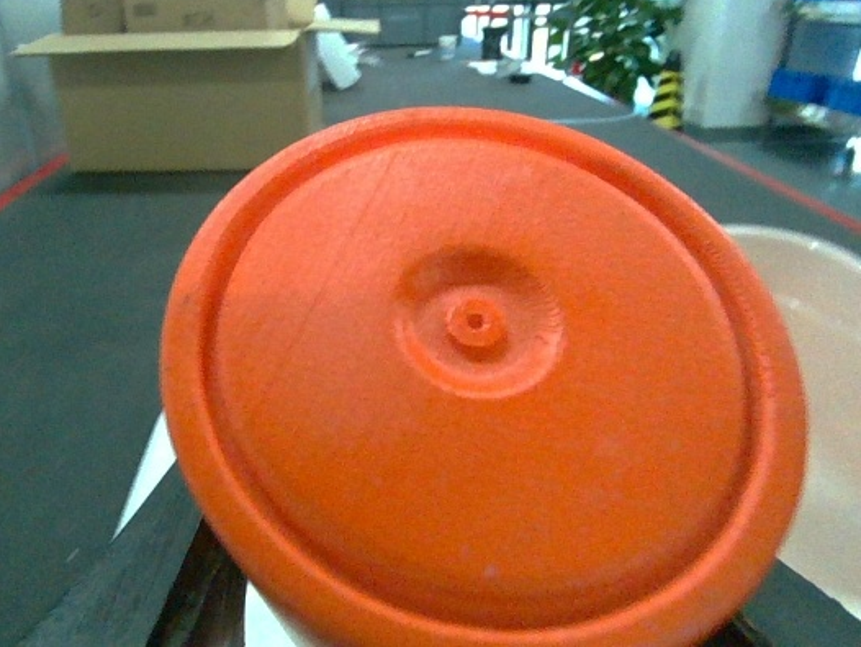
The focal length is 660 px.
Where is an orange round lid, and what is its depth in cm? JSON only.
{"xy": [485, 393], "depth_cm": 6.3}
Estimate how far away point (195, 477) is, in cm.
6.3
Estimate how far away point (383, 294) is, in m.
0.064
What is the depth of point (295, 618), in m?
0.063
